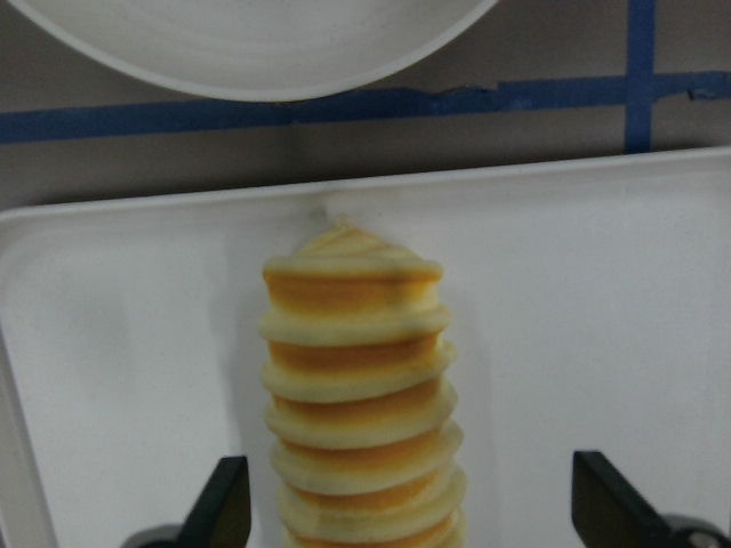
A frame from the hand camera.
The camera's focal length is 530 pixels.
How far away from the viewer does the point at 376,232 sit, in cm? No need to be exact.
It's 19 centimetres away.

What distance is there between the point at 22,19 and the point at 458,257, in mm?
165 millimetres or so.

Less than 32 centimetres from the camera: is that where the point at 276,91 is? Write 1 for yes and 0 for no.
1

